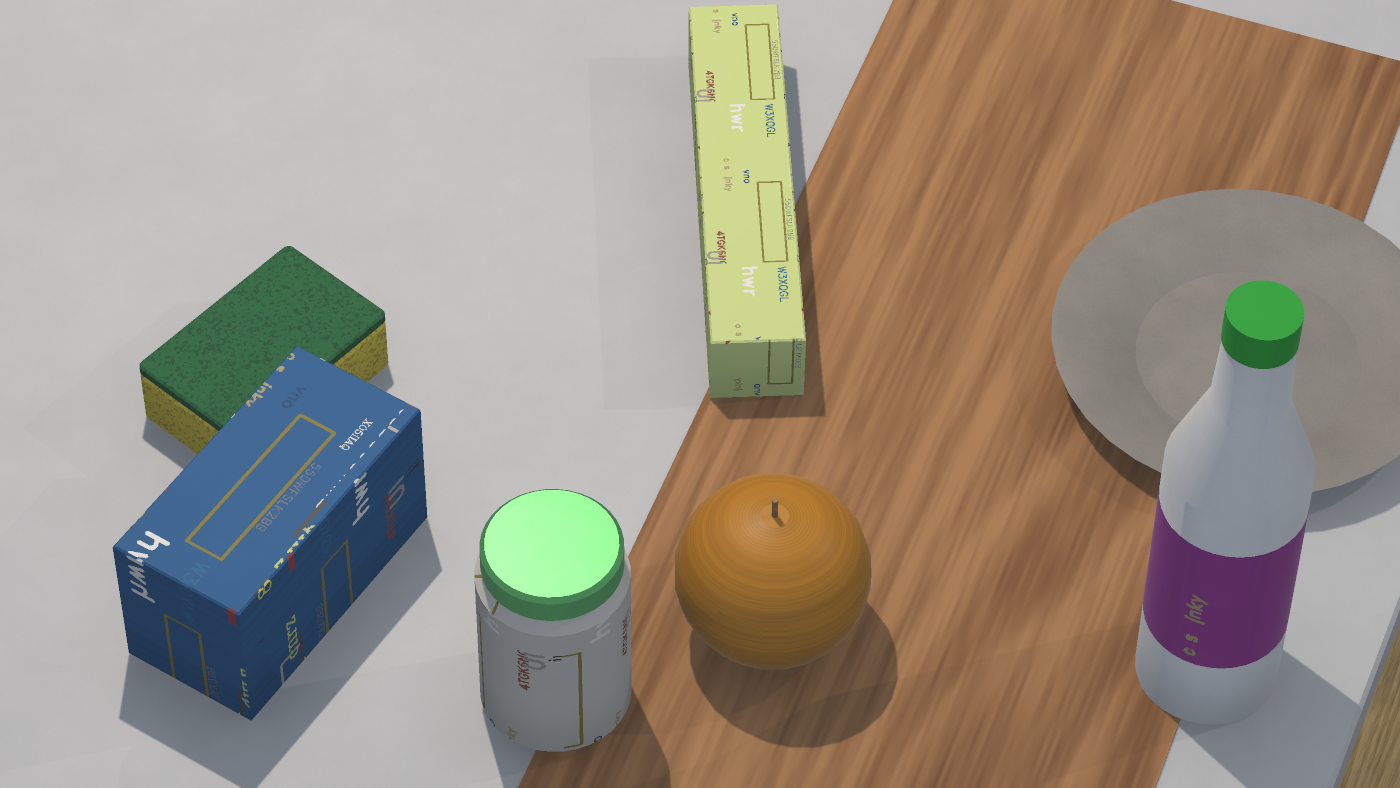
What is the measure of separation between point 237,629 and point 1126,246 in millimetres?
457

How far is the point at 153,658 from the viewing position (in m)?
1.872

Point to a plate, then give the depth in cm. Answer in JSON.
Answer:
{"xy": [1172, 309], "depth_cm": 200.0}

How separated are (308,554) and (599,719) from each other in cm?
13.7

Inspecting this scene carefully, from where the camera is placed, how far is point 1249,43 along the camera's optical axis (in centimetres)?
211.0

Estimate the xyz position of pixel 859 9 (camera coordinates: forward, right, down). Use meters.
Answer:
(2.123, 0.076, -0.182)

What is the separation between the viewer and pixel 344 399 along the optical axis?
1873mm

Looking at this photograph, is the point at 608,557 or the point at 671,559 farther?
the point at 671,559

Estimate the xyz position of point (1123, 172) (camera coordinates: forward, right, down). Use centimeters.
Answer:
(205.7, 19.5, -10.2)

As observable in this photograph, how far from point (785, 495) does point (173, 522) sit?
251 millimetres

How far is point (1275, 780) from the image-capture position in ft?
6.057

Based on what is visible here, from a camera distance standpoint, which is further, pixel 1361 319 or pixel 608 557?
pixel 1361 319

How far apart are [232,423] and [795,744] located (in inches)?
10.61

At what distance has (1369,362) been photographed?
1980 mm

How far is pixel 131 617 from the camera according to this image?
73.13 inches

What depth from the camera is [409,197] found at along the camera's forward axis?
2.045 meters

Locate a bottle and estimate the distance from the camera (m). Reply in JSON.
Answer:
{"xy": [1230, 522], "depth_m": 1.757}

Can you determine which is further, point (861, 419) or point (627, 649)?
point (861, 419)

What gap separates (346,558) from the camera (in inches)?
73.69
